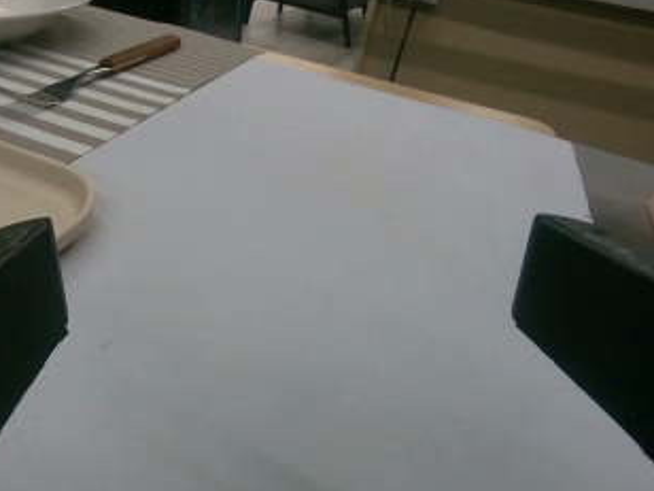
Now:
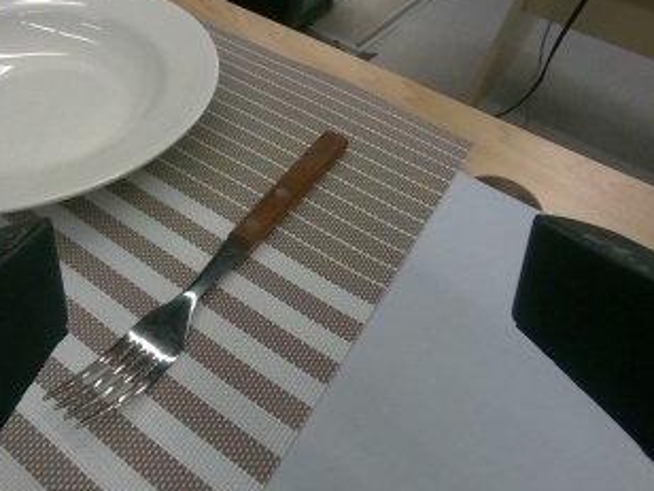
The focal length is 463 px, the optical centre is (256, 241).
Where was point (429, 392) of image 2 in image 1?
[221, 113]
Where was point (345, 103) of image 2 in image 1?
[183, 34]
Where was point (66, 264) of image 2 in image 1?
out of view
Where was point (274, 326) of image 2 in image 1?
[128, 94]
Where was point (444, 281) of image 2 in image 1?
[237, 86]
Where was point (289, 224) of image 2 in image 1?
[141, 68]
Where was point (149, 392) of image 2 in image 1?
[46, 109]
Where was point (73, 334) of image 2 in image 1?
out of view
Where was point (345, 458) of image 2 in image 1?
[167, 128]
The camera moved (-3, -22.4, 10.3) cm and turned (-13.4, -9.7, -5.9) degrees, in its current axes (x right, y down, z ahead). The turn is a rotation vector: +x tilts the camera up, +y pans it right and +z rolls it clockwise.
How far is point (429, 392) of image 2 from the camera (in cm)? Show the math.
In image 1: (221, 113)
Lens distortion: small
Corrected for the turn = (221, 113) rotated by (13.4, 9.7, 5.9) degrees = (321, -14)
Disparity in y = -14 - 392 = -406 px
Pixels from centre = -14 - 241 = -255 px
Depth = (focal length × move down - pixels from centre × move ahead) / disparity = (463 × (-22.4) - (-255) × 10.3) / (-406) = (-10371.2 - (-2626.5)) / (-406) = -7744.7 / (-406) = 19.1 cm
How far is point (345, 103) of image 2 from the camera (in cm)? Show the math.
In image 1: (183, 34)
Lens distortion: small
Corrected for the turn = (183, 34) rotated by (13.4, 9.7, 5.9) degrees = (288, -115)
Disparity in y = -115 - 103 = -218 px
Pixels from centre = -115 - 241 = -356 px
Depth = (focal length × move down - pixels from centre × move ahead) / disparity = (463 × (-22.4) - (-356) × 10.3) / (-218) = (-10371.2 - (-3666.8)) / (-218) = -6704.4 / (-218) = 30.8 cm
